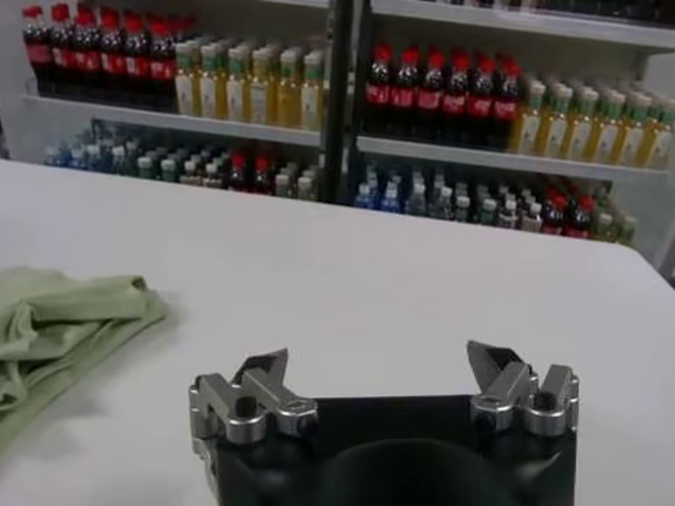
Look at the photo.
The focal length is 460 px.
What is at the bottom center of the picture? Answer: It is your own gripper, with two metal-jointed fingers on a black body.
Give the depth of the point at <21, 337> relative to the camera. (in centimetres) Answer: roughly 35.3 cm
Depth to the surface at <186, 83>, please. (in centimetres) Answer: roughly 132.6 cm
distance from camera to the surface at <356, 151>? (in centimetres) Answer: roughly 131.1 cm
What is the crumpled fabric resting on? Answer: On the white table.
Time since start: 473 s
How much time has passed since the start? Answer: 473 seconds have passed since the start.
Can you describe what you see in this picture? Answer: I see a white table with a crumpled green cloth on the left, my gripper in front, and shelves of bottled drinks in the background.
